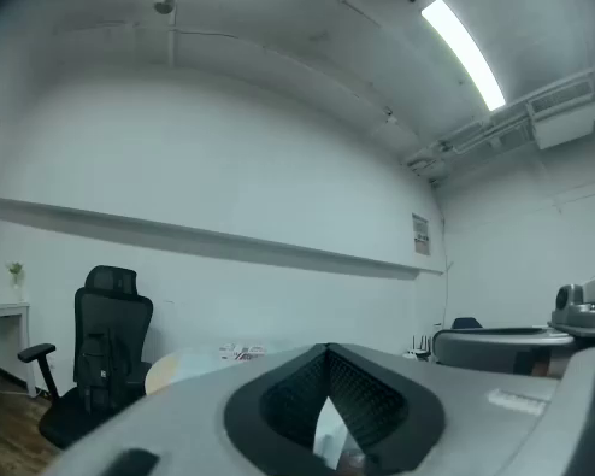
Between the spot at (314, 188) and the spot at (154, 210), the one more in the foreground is the spot at (154, 210).
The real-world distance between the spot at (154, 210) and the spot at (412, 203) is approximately 2.88m.
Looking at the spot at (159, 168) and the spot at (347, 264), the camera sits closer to the spot at (159, 168).
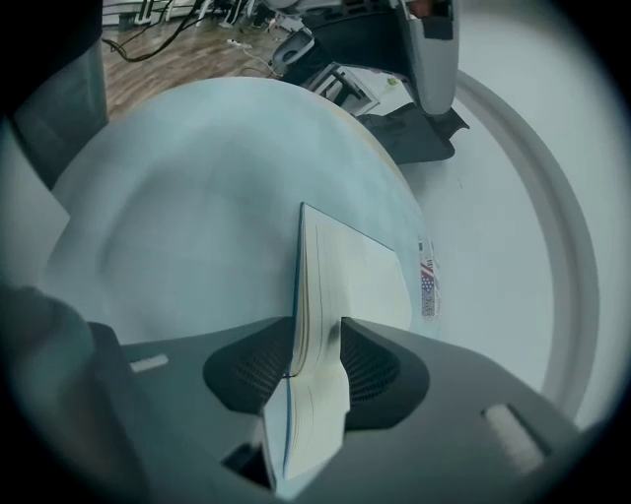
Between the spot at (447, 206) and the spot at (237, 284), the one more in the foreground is the spot at (237, 284).
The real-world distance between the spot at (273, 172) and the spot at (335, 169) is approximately 0.11m.
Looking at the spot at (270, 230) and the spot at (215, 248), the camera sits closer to the spot at (215, 248).
